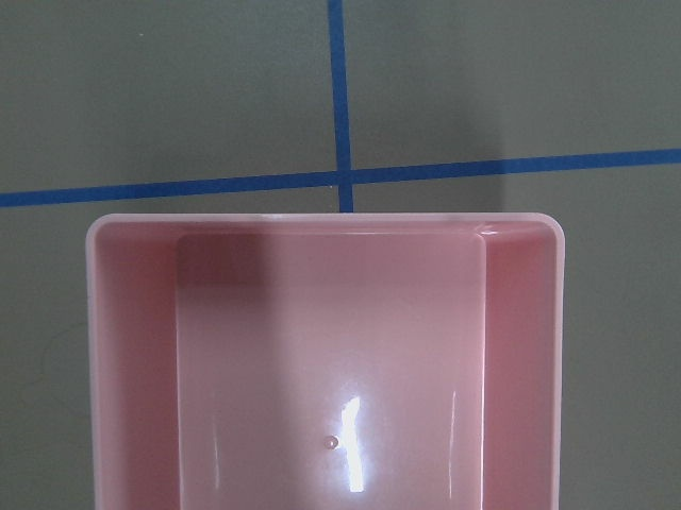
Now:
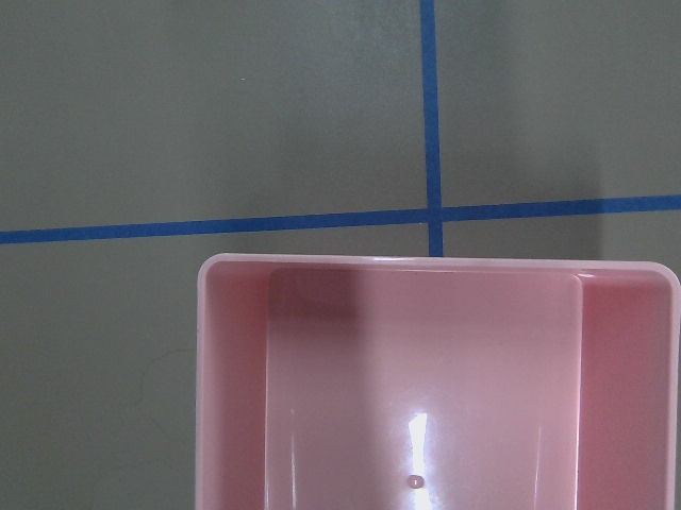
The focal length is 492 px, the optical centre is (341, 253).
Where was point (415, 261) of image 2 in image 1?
[314, 218]
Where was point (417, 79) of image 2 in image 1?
[324, 38]
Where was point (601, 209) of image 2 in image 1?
[503, 170]
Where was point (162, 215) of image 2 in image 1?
[56, 181]
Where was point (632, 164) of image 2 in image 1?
[531, 126]
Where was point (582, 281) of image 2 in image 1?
[485, 239]
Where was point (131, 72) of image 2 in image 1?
[15, 25]
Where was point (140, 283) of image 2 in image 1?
[35, 254]
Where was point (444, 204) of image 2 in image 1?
[353, 166]
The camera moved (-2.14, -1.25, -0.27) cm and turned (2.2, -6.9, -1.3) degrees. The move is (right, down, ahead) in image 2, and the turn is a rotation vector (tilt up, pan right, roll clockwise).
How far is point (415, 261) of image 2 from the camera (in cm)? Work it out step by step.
In image 1: (314, 218)
Lens distortion: small
Without the rotation = (314, 218) rotated by (-2.2, 6.9, 1.3) degrees = (374, 237)
Shift in x = 374 - 415 = -41 px
Pixels from centre = 374 - 341 = 33 px
Depth = (focal length * move right - pixels from centre * move ahead) / shift = (492 * (-2.14) - 33 * (-0.27)) / (-41) = (-1052.88 - (-8.91)) / (-41) = -1043.97 / (-41) = 25.5 cm
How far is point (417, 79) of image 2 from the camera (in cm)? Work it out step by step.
In image 1: (324, 38)
Lens distortion: small
Without the rotation = (324, 38) rotated by (-2.2, 6.9, 1.3) degrees = (388, 60)
Shift in x = 388 - 417 = -29 px
Pixels from centre = 388 - 341 = 47 px
Depth = (focal length * move right - pixels from centre * move ahead) / shift = (492 * (-2.14) - 47 * (-0.27)) / (-29) = (-1052.88 - (-12.69)) / (-29) = -1040.19 / (-29) = 35.9 cm
